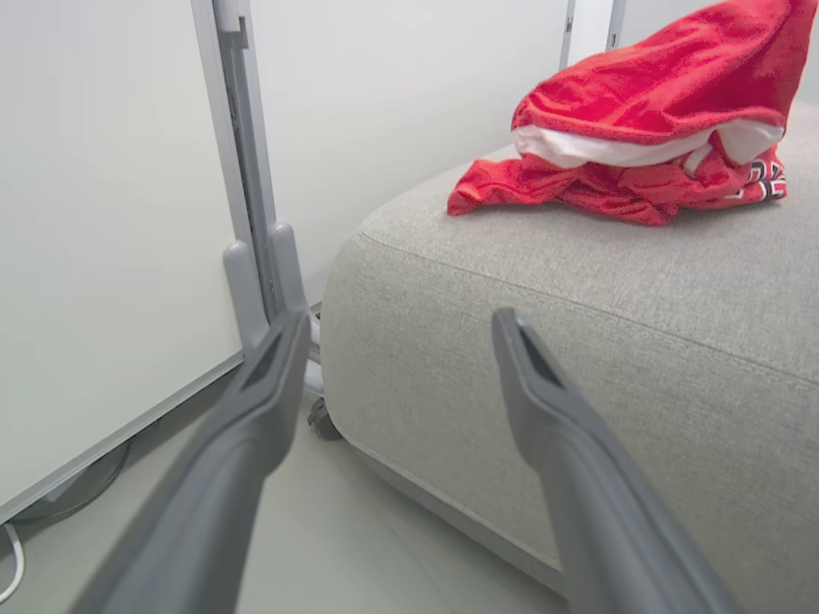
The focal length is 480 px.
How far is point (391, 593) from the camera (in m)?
0.485
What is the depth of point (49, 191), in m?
0.443
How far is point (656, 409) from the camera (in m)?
0.286
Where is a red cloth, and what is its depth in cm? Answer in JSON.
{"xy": [688, 90], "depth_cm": 32.5}
